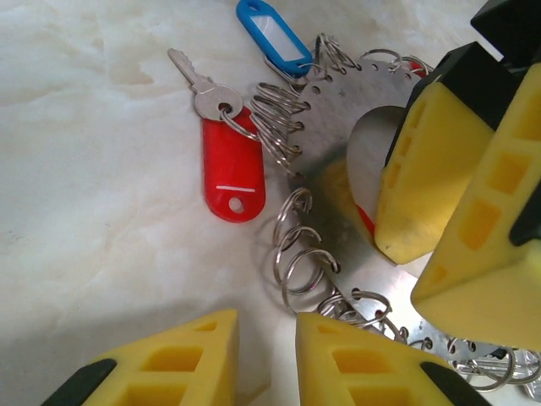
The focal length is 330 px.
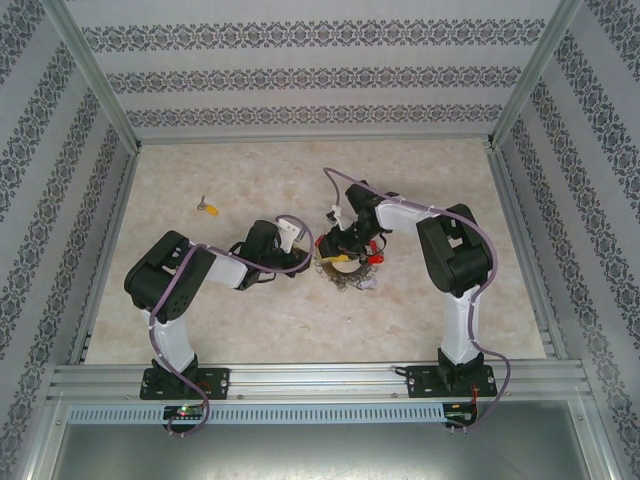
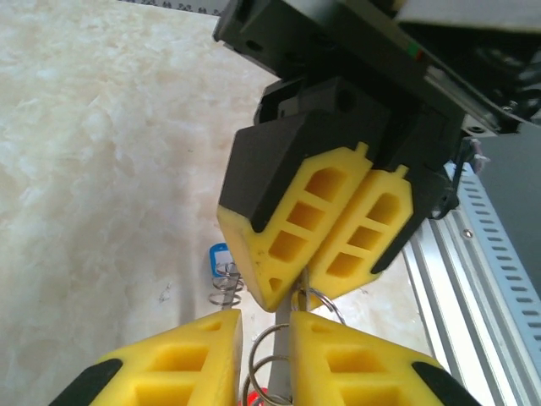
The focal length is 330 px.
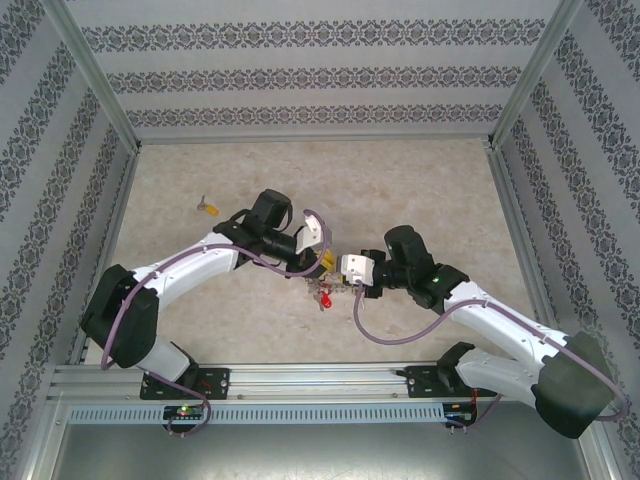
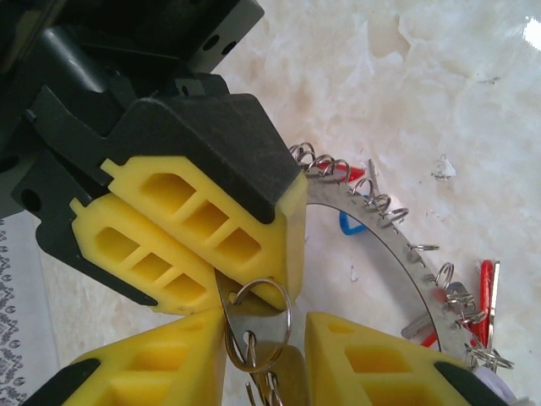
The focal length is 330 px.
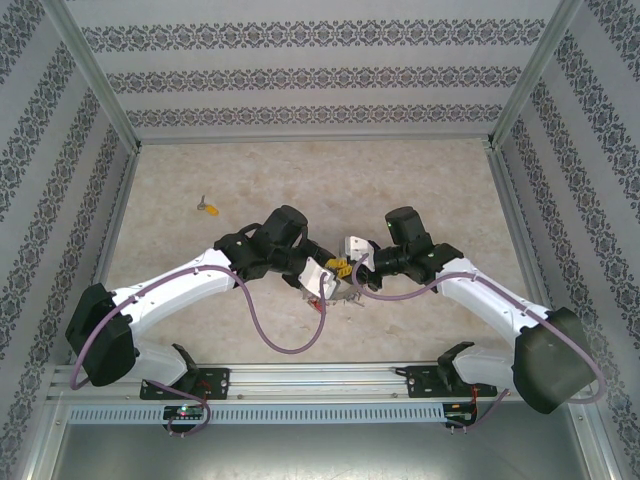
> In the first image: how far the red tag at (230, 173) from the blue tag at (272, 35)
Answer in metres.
0.084 metres
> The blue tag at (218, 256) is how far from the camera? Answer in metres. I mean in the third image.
0.280 metres
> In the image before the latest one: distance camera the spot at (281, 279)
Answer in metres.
0.091 metres
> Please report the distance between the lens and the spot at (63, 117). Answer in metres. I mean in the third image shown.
0.340 metres
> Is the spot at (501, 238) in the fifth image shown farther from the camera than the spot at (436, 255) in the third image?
no
